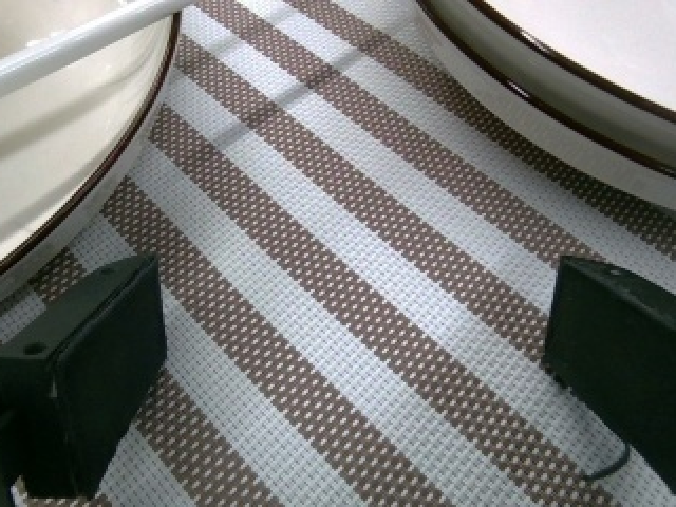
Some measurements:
* **deeper object, the large plate at x=605, y=96 vs the spot at x=296, y=263:** spot at x=296, y=263
* **the striped mat at x=322, y=263 to the spot at x=286, y=288 dist (centimetres):** 1.1
* **camera-to-spot at x=286, y=288 distance (centimetres):** 10.5
* **camera range to the striped mat at x=322, y=263 (centimetres):** 10.8
